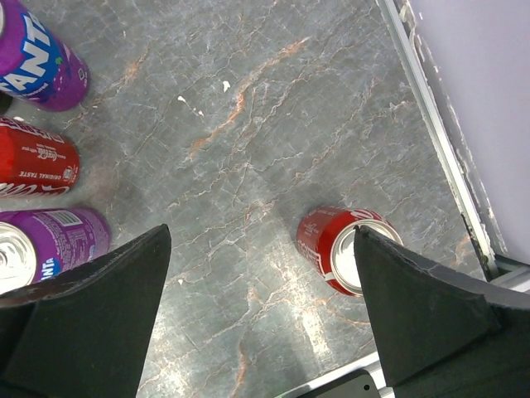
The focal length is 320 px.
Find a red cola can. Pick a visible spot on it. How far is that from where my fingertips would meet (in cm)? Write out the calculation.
Where the fingertips would meet: pixel (260, 236), depth ≈ 14.9 cm
Red cola can: pixel (326, 231), depth ≈ 23.5 cm
Ahead = object depth - fingertip depth = 23.5 - 14.9 = 8.6 cm
Right of the fingertips ≈ 4.7 cm
Down from the fingertips ≈ 0.6 cm
Distance = √(ahead² + right² + down²) = √(8.6² + 4.7² + 0.6²) = 9.8 cm
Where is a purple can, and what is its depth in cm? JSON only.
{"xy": [43, 242], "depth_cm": 21.7}
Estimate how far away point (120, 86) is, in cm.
32.3
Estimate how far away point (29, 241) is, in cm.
21.0
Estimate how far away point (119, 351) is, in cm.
9.7
